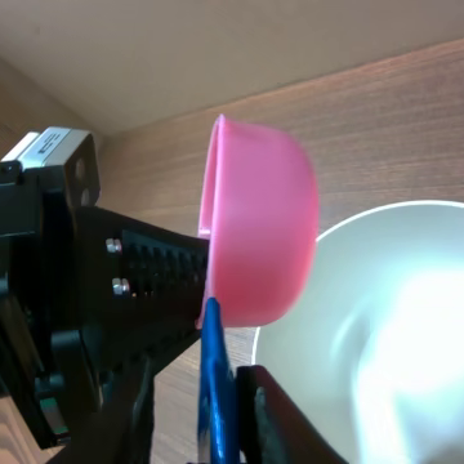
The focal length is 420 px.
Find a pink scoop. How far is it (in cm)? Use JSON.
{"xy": [261, 197], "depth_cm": 12.7}
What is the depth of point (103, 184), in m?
0.83
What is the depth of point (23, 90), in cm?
82.7
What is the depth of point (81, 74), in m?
0.74
